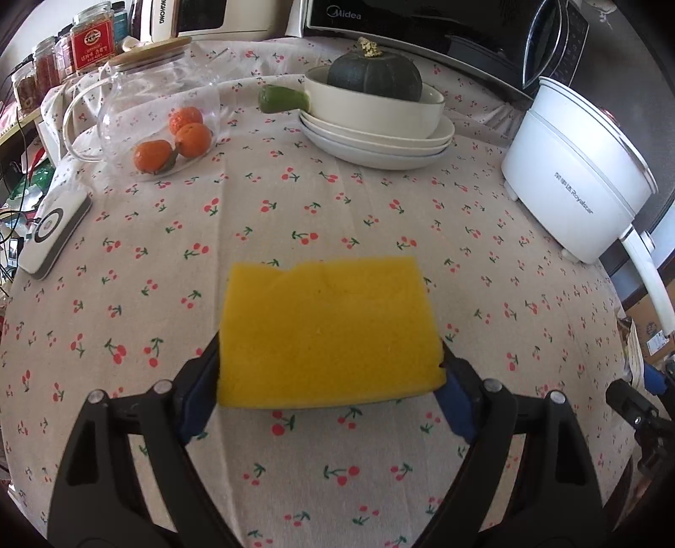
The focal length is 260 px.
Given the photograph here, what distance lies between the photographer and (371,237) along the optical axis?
0.19 meters

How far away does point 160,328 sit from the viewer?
0.12 meters

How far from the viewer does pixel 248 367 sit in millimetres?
83

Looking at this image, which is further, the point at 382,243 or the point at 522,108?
the point at 522,108

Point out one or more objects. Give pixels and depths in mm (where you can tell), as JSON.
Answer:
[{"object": "yellow sponge", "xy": [328, 328], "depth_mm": 91}, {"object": "glass jar", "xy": [169, 118]}, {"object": "microwave", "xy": [422, 25]}, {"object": "white electric pot", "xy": [578, 181]}, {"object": "cherry-print tablecloth", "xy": [295, 202], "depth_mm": 197}]

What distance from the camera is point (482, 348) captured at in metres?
0.14

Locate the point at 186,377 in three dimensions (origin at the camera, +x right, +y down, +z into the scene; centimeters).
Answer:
(-4.7, 3.8, 7.2)

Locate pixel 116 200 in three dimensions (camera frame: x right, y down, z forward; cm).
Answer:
(-19.2, -5.9, 17.4)

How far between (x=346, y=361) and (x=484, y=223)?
21.5 centimetres

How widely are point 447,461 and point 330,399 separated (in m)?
0.10

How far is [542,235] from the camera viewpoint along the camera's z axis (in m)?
0.24

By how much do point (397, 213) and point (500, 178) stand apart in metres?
0.23

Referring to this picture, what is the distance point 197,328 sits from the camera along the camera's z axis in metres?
0.13

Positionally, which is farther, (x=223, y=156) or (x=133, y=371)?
(x=223, y=156)

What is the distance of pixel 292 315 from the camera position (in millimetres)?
93

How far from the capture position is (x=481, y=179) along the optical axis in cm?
27.7

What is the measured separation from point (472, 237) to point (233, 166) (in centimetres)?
22.4

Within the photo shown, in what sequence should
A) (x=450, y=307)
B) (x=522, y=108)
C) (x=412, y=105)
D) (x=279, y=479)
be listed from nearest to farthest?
1. (x=279, y=479)
2. (x=450, y=307)
3. (x=412, y=105)
4. (x=522, y=108)
